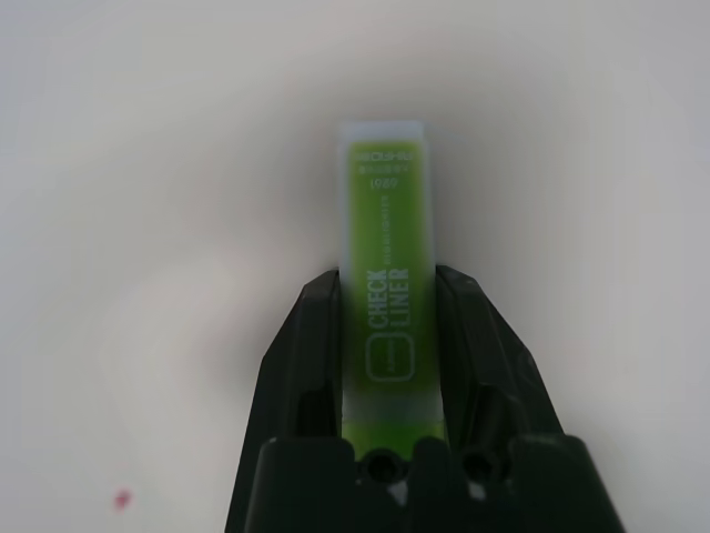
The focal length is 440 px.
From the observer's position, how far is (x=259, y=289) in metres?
0.124

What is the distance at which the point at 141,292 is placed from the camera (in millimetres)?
131

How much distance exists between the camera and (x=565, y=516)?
0.054m

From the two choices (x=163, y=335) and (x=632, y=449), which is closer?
(x=632, y=449)

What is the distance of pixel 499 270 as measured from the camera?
111 millimetres

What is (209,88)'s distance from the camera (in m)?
0.132

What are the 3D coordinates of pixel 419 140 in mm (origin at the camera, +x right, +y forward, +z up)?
(16, 110, 32)

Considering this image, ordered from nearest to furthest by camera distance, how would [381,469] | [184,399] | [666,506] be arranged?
1. [381,469]
2. [666,506]
3. [184,399]

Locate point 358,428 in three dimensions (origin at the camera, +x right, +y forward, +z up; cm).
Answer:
(0.1, 9.9, -3.7)

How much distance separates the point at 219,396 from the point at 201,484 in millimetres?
25

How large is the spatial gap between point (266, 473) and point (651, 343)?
3.77 inches

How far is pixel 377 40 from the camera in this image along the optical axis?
123mm

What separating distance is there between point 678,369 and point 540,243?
0.143ft

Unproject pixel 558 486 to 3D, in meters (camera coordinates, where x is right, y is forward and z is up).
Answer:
(0.027, 0.057, -0.029)

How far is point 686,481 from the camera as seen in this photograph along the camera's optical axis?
0.101 metres

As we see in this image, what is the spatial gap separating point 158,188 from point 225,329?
0.158ft

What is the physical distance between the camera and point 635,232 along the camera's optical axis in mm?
108

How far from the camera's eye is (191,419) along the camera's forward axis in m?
0.125

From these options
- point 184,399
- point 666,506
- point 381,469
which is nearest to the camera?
point 381,469

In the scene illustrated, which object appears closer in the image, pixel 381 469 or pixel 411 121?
pixel 381 469

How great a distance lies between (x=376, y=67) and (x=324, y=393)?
0.092 m

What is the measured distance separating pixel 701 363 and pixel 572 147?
0.199 ft

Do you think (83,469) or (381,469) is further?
(83,469)
